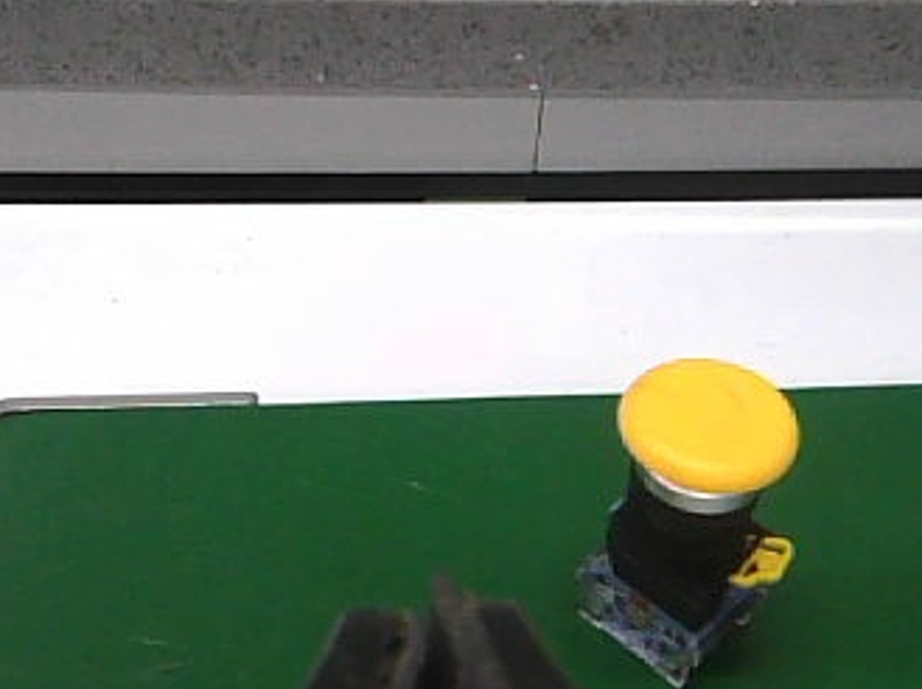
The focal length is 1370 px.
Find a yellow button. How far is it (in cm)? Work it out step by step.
Pixel: (702, 421)
Edges: (620, 425), (797, 425)
Span in pixels = 797 - 620 = 177 px
True span: about 3.8 cm
Depth = focal length * true span / span in pixels = 1370 * 3.8 / 177 = 29.4 cm
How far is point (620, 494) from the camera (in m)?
0.38
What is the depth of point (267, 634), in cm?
34.1
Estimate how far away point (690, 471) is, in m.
0.29
